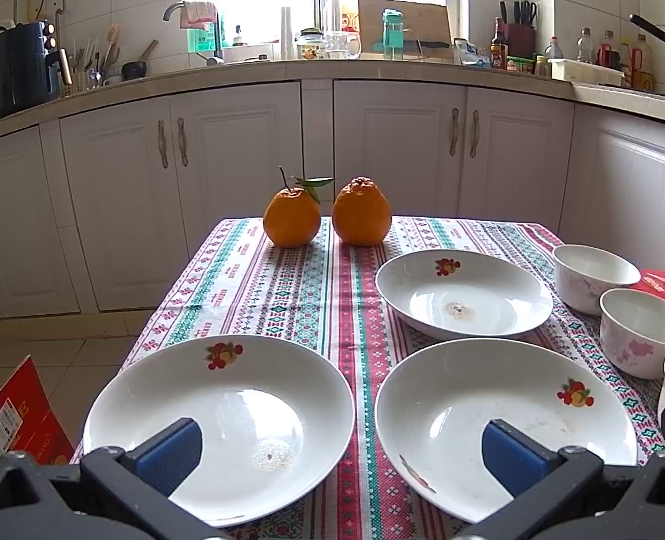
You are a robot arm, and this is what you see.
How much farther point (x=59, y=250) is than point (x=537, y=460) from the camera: 116 cm.
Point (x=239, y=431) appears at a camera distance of 28 cm.
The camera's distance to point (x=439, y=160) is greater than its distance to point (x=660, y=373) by 93 cm.
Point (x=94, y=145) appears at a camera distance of 113 cm.
